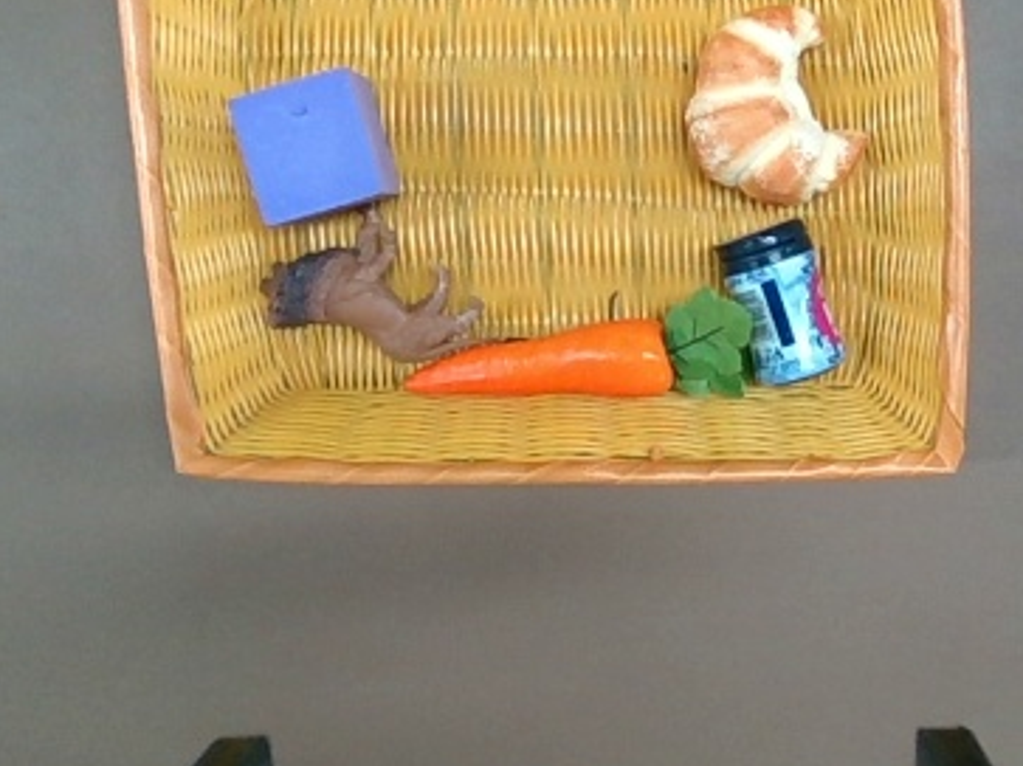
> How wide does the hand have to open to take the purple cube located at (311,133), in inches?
2.6 inches
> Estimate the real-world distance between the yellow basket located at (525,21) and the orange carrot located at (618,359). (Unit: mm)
180 millimeters
